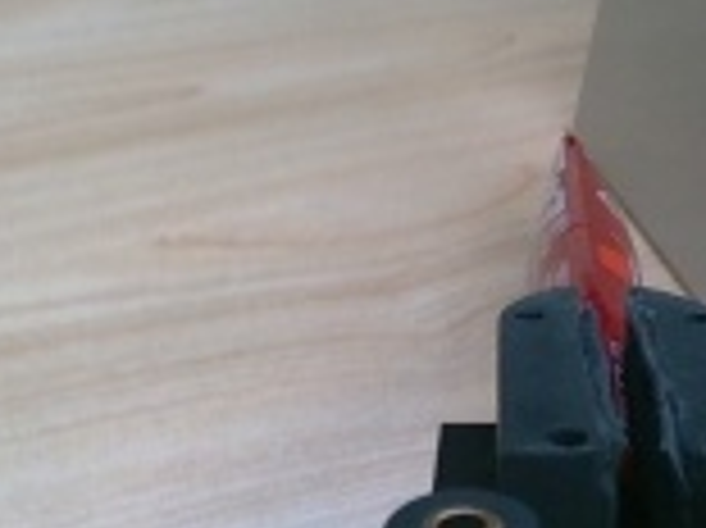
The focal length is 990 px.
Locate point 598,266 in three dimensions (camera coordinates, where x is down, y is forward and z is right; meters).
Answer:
(0.000, 0.133, 0.034)

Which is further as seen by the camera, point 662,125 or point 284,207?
point 284,207

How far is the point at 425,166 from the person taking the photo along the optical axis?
0.264m

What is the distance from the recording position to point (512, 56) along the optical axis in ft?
0.996

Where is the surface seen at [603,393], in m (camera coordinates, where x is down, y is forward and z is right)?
(0.012, 0.088, 0.023)

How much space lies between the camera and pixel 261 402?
20.7 cm

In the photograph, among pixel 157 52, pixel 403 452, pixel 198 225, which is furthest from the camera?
pixel 157 52

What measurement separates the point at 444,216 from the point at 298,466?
82 mm

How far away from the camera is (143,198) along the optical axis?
0.250 m

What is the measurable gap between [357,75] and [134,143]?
67 mm

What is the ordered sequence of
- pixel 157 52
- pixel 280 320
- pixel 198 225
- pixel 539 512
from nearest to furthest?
pixel 539 512 → pixel 280 320 → pixel 198 225 → pixel 157 52

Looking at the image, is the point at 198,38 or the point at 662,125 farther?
the point at 198,38

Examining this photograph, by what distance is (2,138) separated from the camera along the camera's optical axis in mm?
263

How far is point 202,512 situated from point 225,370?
0.034m

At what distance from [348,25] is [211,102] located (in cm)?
5.8

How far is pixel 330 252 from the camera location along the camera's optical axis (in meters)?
0.239

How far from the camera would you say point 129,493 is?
0.191 metres

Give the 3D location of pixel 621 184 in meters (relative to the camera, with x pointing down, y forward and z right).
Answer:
(-0.021, 0.252, 0.070)

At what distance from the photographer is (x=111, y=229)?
9.51 inches

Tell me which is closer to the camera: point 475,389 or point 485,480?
point 485,480

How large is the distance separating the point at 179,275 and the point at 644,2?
12.4 centimetres

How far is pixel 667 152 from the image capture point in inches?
8.98
